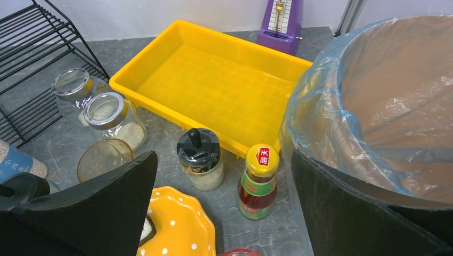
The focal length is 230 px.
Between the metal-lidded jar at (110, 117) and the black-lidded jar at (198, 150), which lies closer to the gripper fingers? the black-lidded jar
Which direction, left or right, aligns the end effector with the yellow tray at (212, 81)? left
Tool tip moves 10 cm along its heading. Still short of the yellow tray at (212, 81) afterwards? yes
